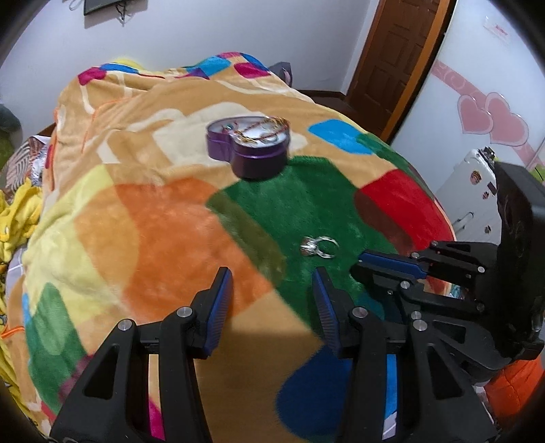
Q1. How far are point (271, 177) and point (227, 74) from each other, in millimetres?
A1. 613 mm

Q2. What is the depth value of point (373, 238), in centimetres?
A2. 18.1 cm

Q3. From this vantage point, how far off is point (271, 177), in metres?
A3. 0.212 m

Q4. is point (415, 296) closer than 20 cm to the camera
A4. Yes

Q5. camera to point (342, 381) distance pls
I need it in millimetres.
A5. 94 mm

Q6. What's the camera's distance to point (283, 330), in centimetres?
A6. 11.6 cm

